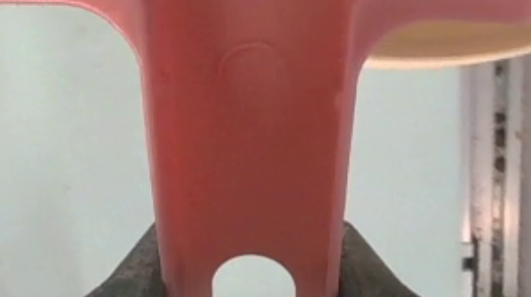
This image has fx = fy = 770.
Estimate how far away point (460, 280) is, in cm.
46.4
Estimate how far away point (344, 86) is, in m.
0.097
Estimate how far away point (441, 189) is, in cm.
44.8
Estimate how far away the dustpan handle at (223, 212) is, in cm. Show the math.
Actual span ≈ 2.5 cm
Endpoints: (155, 212), (341, 212)
Span in the image = 341 - 155 = 186 px
Depth = focal length * actual span / span in the image = 770 * 2.5 / 186 = 10.3 cm
